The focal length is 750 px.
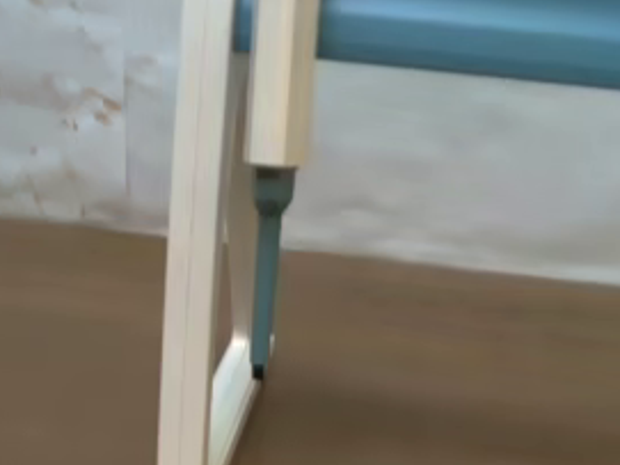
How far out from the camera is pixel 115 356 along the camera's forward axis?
0.468 meters

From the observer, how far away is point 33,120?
63.1cm

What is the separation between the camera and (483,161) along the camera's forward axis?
0.595 meters

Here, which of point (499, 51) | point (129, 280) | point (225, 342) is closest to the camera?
point (499, 51)

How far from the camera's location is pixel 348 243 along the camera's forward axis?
0.630m

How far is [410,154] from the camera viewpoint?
1.971 ft

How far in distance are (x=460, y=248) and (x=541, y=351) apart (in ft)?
0.468

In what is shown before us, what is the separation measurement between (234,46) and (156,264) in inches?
12.17

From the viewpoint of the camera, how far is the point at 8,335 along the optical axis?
48.5 cm

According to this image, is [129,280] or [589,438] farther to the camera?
[129,280]

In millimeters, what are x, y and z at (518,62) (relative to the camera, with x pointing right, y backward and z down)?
(82, -297, -66)

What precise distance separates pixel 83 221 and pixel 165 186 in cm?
8.2

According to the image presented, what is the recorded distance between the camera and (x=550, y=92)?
1.877 feet

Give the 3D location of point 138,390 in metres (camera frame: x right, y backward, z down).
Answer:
(-0.100, -0.435, 0.093)

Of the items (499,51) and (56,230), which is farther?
(56,230)

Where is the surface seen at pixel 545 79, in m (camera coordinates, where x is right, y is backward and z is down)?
(0.093, -0.297, -0.060)

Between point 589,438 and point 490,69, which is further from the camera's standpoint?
point 589,438

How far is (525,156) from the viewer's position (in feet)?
1.932

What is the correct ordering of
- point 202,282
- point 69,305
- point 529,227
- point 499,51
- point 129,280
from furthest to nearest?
point 529,227 → point 129,280 → point 69,305 → point 202,282 → point 499,51

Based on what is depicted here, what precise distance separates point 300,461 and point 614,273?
0.348 meters

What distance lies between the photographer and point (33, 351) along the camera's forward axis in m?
0.469

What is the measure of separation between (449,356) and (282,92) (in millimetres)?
258

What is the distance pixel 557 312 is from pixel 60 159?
1.374ft
